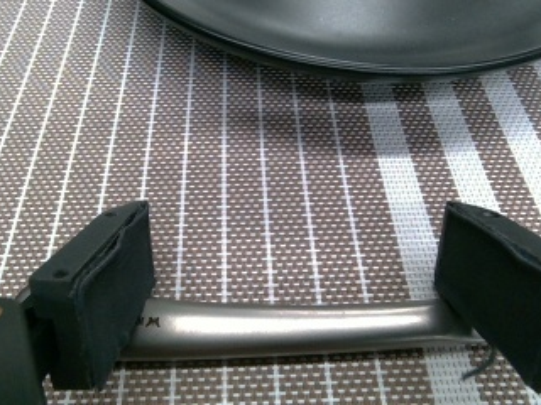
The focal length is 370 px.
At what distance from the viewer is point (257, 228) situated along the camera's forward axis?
0.359 feet

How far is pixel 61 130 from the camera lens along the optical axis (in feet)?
0.41

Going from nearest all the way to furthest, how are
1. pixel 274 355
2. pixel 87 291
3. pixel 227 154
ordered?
pixel 87 291 → pixel 274 355 → pixel 227 154

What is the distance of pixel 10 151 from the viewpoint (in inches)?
4.80

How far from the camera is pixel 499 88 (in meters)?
0.14

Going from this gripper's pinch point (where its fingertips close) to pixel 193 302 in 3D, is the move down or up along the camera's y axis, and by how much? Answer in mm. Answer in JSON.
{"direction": "down", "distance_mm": 19}

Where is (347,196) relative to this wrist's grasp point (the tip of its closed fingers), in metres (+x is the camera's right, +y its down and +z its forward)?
(0.017, -0.009, 0.001)

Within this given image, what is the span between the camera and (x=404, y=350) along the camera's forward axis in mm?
94

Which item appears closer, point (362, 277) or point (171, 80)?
point (362, 277)

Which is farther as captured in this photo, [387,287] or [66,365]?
[387,287]

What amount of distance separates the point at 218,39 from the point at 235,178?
4.2cm

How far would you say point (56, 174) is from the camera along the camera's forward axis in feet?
0.39

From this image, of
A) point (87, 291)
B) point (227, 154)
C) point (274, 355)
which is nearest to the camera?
point (87, 291)

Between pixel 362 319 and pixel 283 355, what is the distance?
0.02 meters

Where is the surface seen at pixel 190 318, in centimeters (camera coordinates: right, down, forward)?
(-2.0, 2.9, 9.0)

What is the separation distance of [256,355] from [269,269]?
2.3cm

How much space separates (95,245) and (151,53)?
103 mm

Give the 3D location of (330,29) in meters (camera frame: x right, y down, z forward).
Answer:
(0.023, -0.066, 0.140)

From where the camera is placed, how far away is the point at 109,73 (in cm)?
13.9

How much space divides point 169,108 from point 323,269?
7.8cm

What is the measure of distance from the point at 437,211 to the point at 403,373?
0.05 m

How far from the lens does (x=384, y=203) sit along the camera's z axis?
11.4 centimetres

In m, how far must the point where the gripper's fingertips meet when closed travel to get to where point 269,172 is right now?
0.02

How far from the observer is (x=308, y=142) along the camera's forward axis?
0.12 meters

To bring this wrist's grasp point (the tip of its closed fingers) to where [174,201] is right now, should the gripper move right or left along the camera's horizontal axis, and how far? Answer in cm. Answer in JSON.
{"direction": "left", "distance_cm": 3.6}

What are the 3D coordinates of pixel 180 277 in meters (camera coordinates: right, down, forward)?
(-0.025, 0.021, 0.102)

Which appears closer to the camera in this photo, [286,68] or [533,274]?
[533,274]
